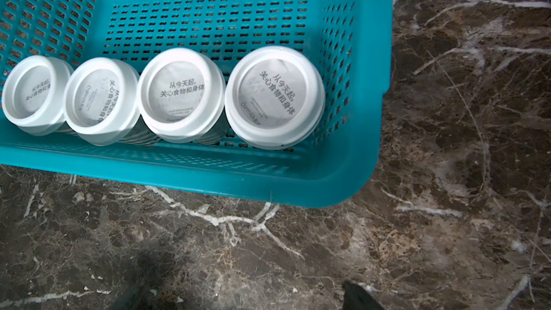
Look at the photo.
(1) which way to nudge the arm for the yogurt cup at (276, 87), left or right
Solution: right
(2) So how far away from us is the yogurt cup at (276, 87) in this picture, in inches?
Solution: 7.4 in
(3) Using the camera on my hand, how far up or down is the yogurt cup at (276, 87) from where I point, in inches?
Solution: up 1.7 in
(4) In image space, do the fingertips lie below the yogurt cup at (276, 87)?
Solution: yes
